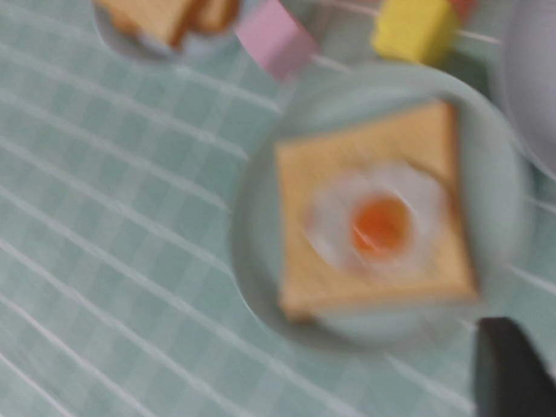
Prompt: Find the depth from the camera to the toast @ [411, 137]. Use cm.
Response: 31.1 cm

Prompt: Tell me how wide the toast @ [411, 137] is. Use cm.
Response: 10.8 cm

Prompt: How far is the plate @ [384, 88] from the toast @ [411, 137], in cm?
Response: 4.1 cm

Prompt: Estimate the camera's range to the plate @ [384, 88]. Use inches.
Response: 13.0 in

